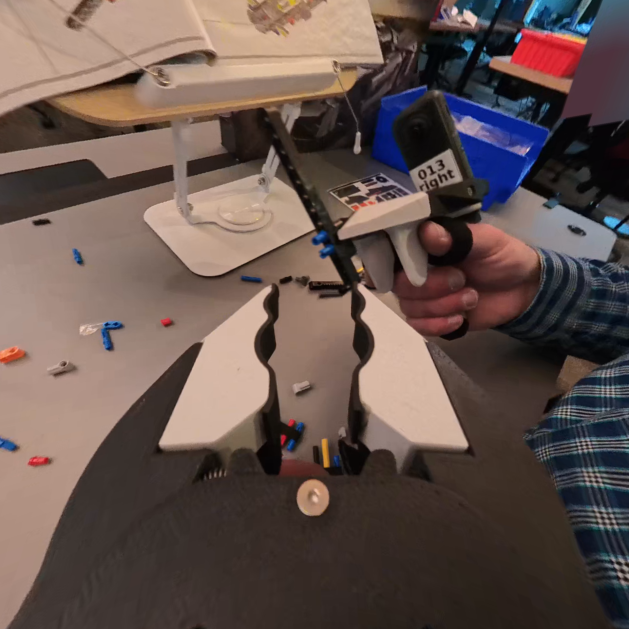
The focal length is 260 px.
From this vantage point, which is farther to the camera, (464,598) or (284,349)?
(284,349)

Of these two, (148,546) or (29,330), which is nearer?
(148,546)

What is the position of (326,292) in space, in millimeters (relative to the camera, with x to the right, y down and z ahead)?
(15, -27, 324)

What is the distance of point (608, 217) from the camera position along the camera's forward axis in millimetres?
2132

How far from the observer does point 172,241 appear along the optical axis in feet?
1.113

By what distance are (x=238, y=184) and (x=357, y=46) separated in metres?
0.239

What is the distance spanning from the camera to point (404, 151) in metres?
0.244

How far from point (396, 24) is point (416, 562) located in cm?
68.2

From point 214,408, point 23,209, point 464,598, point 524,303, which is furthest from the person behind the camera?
point 23,209

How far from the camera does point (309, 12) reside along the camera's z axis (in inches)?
10.77

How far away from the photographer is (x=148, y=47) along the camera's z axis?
0.178 m

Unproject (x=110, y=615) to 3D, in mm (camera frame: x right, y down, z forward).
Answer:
(-29, 42, 37)

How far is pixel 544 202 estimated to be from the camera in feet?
1.852

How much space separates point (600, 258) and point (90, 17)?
27.87 inches

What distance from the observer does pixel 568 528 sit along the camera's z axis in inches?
1.94

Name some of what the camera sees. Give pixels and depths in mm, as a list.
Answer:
- blue bin [483, 149]: 442 mm
- instruction booklet [204, 44]: 192 mm
- sticker sheet [367, 194]: 485 mm
- white stand [218, 245]: 346 mm
- grey table [102, 293]: 284 mm

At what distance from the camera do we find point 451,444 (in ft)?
0.202

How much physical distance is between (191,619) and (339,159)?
2.083 ft
